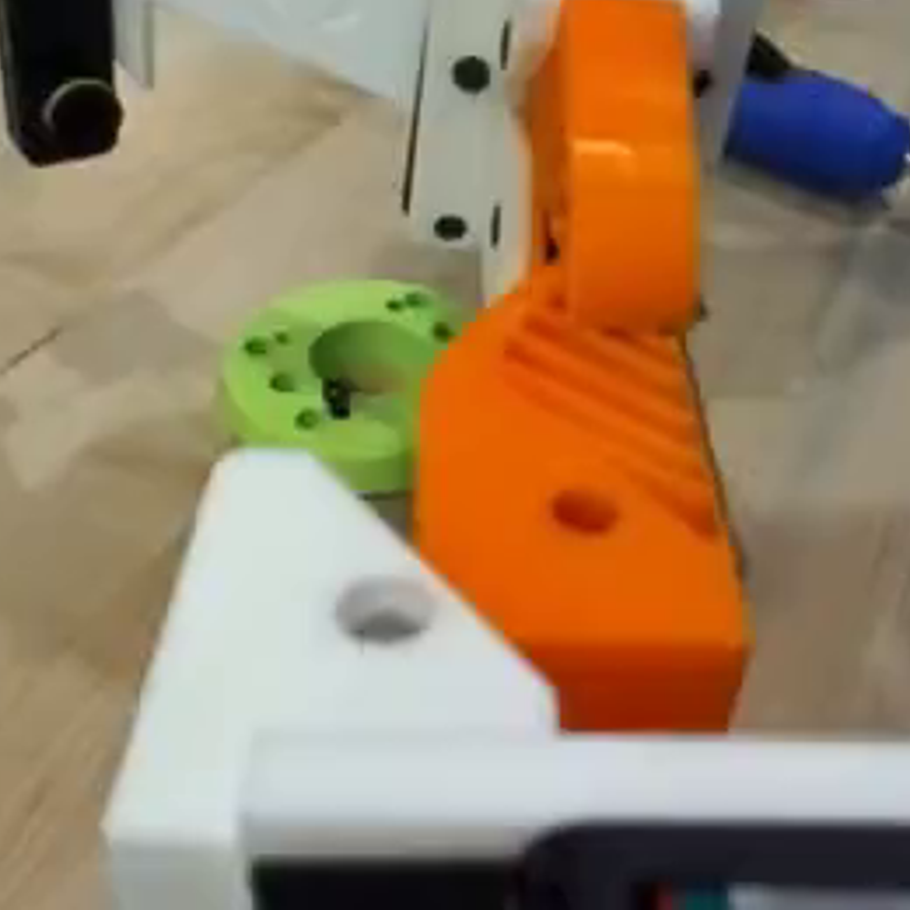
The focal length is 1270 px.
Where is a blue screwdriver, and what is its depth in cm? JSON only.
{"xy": [820, 124], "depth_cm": 53.3}
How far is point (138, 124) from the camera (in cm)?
54.1
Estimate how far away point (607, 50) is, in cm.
19.3
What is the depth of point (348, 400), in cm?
40.2
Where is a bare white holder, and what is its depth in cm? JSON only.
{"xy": [316, 666], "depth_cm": 12.6}
